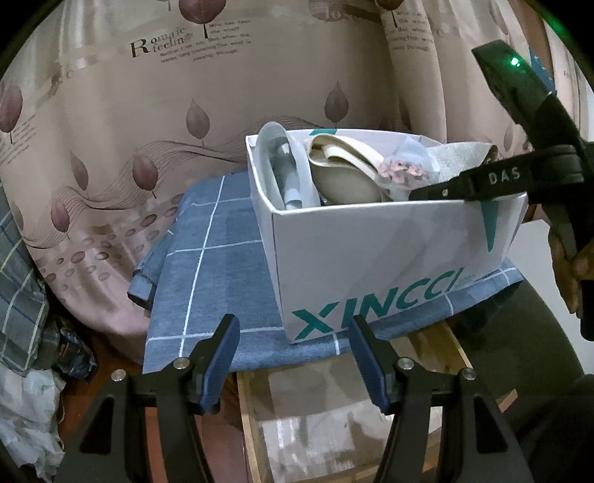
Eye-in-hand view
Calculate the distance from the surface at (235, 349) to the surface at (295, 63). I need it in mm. 469 millimetres
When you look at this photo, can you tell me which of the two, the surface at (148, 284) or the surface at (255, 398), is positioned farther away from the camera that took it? the surface at (148, 284)
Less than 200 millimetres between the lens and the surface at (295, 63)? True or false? false
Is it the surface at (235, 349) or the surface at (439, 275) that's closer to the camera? the surface at (235, 349)
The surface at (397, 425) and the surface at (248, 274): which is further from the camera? the surface at (248, 274)
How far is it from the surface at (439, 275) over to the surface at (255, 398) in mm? 329 millimetres
